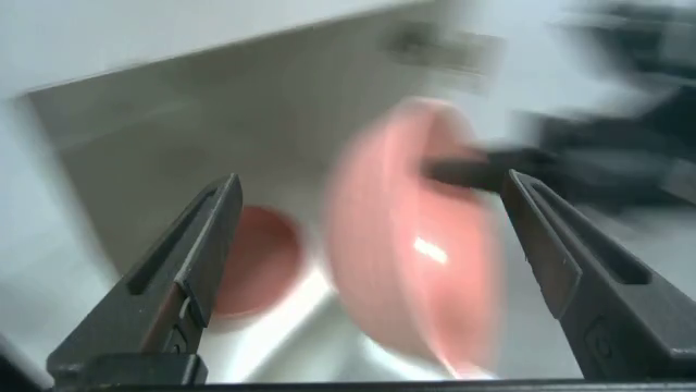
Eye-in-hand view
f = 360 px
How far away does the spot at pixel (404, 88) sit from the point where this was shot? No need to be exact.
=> It's about 439 millimeters away.
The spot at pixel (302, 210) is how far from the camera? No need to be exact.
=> Roughly 494 millimeters.
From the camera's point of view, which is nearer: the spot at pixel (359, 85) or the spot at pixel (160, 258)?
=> It's the spot at pixel (160, 258).
